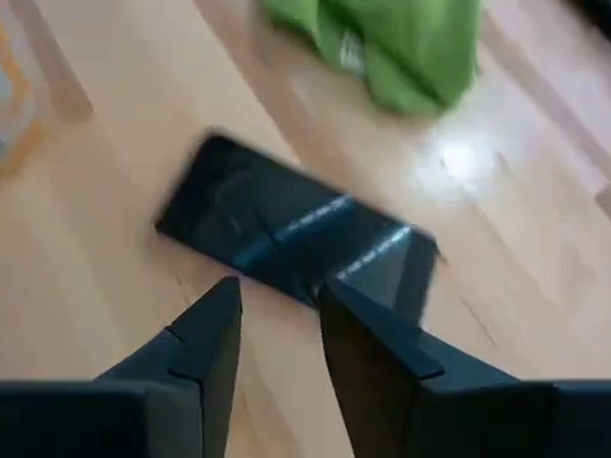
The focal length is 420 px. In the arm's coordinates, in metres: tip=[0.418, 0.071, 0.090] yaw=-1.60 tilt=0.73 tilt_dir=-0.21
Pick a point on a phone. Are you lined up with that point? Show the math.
Phone: at (294, 238)
Where the gripper would land if it went straight down: (240, 335)
Offset right in the picture ≈ 0.026 m
Offset up in the picture ≈ 0.048 m
Picture right, in the arm's axes = (cos(yaw), sin(yaw)) = (cos(-1.60), sin(-1.60)) = (-0.029, -1.000)
Picture up, in the arm's axes = (-sin(yaw), cos(yaw)) = (1.000, -0.029)
Move = offset right * picture right + offset up * picture up = 0.026 * (-0.029, -1.000) + 0.048 * (1.000, -0.029) = (0.047, -0.027) m
Goal = tip + move = (0.418, 0.071) + (0.047, -0.027) = (0.465, 0.044) m
Distance to move = sqrt(0.047^2 + (-0.027)^2) = 0.054 m
Lined up (within 0.02 m)? 0.054 >= 0.02, so no
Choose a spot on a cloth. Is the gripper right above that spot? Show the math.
Cloth: at (391, 41)
Where the gripper would land if it went straight down: (240, 335)
Offset right in the picture ≈ 0.089 m
Offset up in the picture ≈ 0.178 m
Picture right, in the arm's axes = (cos(yaw), sin(yaw)) = (cos(-1.60), sin(-1.60)) = (-0.029, -1.000)
Picture up, in the arm's axes = (-sin(yaw), cos(yaw)) = (1.000, -0.029)
Move = offset right * picture right + offset up * picture up = 0.089 * (-0.029, -1.000) + 0.178 * (1.000, -0.029) = (0.175, -0.094) m
Goal = tip + move = (0.418, 0.071) + (0.175, -0.094) = (0.593, -0.023) m
Distance to move = sqrt(0.175^2 + (-0.094)^2) = 0.199 m
Lined up (within 0.02 m)? 0.199 >= 0.02, so no
